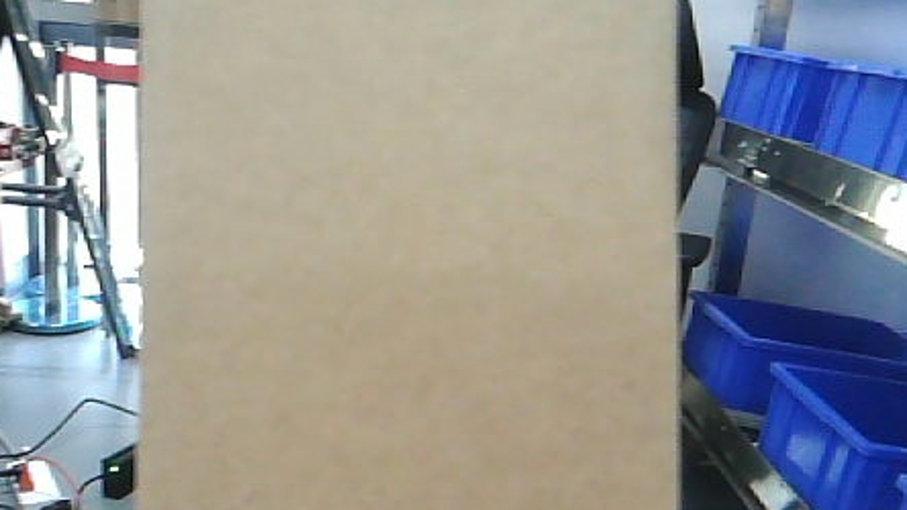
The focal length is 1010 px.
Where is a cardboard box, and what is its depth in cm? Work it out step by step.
Location: (411, 311)
Endpoints: (141, 352), (677, 352)
Size in the image = 677 - 141 = 536 px
Real size ≈ 4.4 cm
Depth = focal length * real size / size in the image = 1010 * 4.4 / 536 = 8.3 cm
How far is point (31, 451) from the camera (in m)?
2.432
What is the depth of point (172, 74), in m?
0.083
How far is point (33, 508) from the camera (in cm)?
214.5
